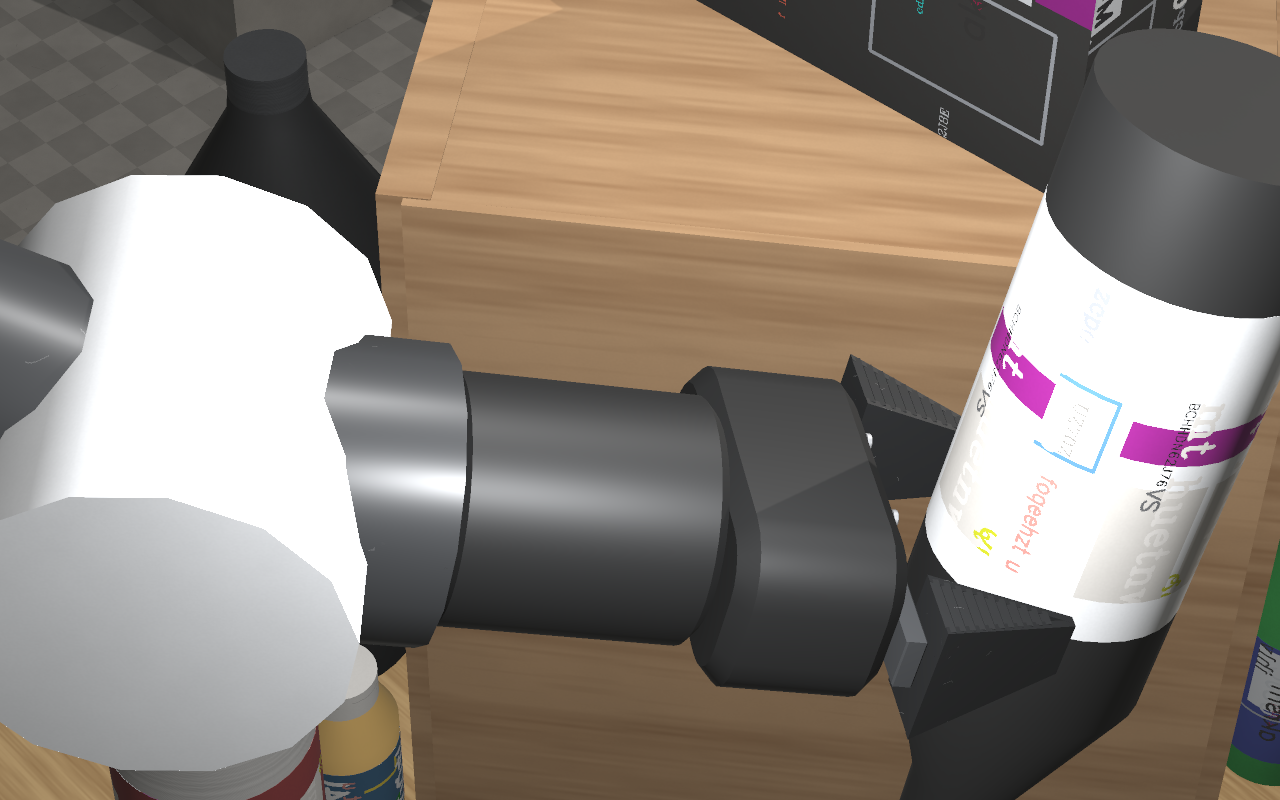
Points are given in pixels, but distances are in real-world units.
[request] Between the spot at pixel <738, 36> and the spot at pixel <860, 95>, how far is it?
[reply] Approximately 5.0 cm.
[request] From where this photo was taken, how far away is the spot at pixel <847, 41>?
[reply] Approximately 101.7 cm.
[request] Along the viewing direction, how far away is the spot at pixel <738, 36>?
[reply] Approximately 104.8 cm.
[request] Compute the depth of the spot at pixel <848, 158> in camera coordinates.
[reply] Approximately 100.4 cm.
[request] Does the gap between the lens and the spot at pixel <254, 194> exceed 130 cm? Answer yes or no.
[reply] No.
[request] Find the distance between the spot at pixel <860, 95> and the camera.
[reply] Approximately 102.6 cm.
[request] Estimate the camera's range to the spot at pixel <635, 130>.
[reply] Approximately 101.2 cm.
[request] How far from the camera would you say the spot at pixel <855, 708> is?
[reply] Approximately 113.2 cm.
